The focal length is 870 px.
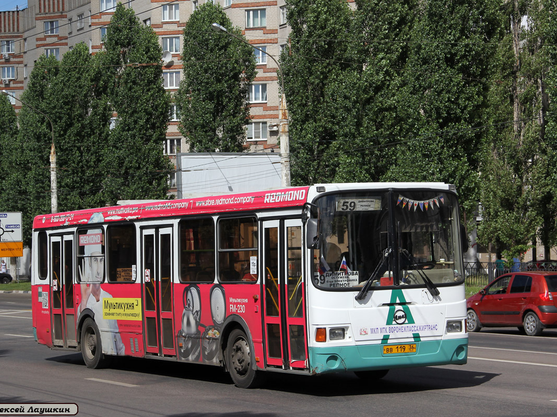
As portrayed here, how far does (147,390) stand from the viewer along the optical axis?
11566 millimetres

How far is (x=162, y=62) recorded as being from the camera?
2239 inches

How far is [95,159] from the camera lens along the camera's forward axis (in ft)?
188

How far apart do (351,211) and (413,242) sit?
89cm

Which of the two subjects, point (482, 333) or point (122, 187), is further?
point (122, 187)

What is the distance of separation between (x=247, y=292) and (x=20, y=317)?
19.6 meters

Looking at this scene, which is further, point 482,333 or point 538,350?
point 482,333

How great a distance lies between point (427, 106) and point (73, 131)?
2807 cm

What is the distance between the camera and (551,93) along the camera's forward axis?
1324 inches

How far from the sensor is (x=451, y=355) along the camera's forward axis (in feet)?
35.4

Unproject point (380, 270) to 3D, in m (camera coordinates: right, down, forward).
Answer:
(1.22, 0.74, 10.37)

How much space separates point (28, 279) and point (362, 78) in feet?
133

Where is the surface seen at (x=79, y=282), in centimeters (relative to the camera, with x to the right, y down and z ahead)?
(-352, 132, 1539)

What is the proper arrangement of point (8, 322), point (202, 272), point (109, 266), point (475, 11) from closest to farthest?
point (202, 272) → point (109, 266) → point (8, 322) → point (475, 11)

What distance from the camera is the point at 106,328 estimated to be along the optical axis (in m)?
14.5

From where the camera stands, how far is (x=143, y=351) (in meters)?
13.5

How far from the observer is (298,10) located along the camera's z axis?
4643 centimetres

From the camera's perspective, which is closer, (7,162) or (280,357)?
(280,357)

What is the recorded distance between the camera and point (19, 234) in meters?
54.6

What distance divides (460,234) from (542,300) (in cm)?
955

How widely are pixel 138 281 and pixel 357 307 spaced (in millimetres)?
4713

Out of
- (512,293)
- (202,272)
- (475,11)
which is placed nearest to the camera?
(202,272)

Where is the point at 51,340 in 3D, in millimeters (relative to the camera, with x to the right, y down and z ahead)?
(-4230, 2465, 16183)
